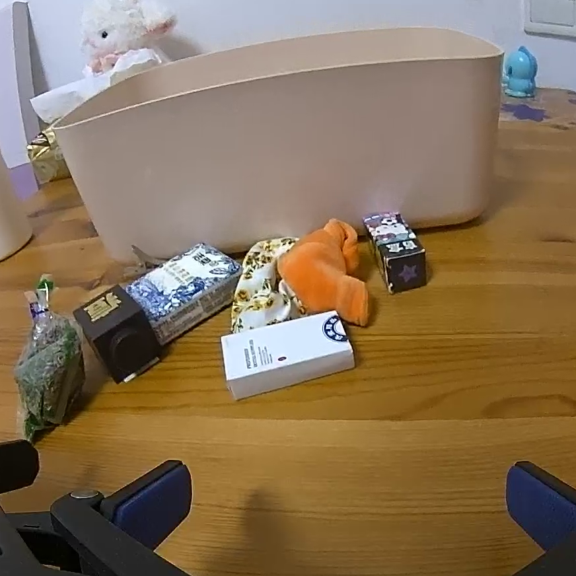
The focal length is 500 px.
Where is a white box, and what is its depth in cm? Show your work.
Location: (298, 351)
Opposite edges: (225, 369), (346, 337)
Span in the image = √((346 − 225)² + (369 − 337)²) = 125 px
True span ≈ 5.7 cm
Distance from the camera = focal length × true span / span in the image = 500 × 5.7 / 125 = 22.8 cm
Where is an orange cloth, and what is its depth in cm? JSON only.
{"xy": [320, 265], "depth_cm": 24.3}
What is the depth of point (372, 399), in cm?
21.6
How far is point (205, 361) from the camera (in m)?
0.244
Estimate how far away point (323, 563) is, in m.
0.160
